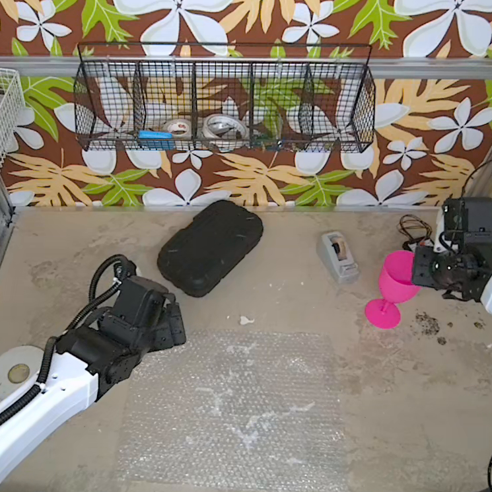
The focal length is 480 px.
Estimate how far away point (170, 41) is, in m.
0.925
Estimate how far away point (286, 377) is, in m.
0.946
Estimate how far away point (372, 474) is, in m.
0.837
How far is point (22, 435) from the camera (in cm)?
47.5
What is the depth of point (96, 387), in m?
0.562
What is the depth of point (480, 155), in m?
1.141
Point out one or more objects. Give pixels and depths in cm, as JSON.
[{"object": "black wire basket", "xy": [239, 98], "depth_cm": 99.6}, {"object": "grey white small device", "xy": [342, 262], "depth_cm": 108.4}, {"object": "black hard plastic case", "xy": [195, 259], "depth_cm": 106.3}]
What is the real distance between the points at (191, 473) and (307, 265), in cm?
52.6
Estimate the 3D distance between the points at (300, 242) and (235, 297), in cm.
22.0
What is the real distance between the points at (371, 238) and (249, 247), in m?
0.312
